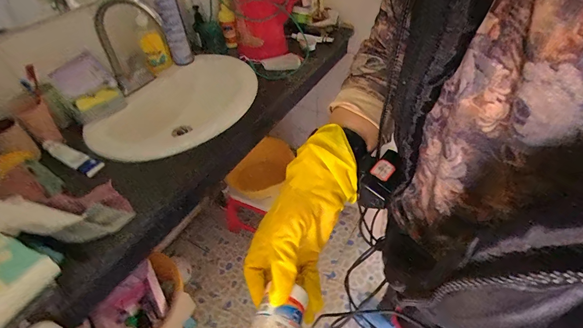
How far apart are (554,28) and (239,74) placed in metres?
1.178

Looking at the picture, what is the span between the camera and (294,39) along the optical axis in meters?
1.119

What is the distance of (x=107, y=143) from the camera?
89.7 centimetres

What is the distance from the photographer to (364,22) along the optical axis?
113.6 cm

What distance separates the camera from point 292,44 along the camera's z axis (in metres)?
1.117

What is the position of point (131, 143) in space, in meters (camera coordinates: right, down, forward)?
(-0.484, -0.063, 0.957)

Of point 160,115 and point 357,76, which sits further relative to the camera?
point 160,115

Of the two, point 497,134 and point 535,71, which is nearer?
point 535,71

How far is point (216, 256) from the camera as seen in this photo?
1.357 meters

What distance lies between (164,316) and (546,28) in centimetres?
101.4

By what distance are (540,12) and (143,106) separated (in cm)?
96.7

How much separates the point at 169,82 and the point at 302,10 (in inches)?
19.88

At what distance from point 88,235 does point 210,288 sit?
770 millimetres

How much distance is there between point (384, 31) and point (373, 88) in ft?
0.204

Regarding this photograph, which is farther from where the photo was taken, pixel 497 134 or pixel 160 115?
pixel 160 115

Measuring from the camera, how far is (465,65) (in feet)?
0.648

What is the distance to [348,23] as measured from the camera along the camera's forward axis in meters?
1.134

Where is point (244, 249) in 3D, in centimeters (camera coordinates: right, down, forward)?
(-20.0, 36.5, 135.0)

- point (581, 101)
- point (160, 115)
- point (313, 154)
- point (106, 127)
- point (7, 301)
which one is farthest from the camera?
point (160, 115)

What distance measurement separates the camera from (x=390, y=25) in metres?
0.339

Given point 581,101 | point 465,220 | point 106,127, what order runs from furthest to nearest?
1. point 106,127
2. point 465,220
3. point 581,101

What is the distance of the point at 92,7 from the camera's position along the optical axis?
849mm

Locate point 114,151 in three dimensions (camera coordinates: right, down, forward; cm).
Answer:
(-52.0, -3.5, 92.6)
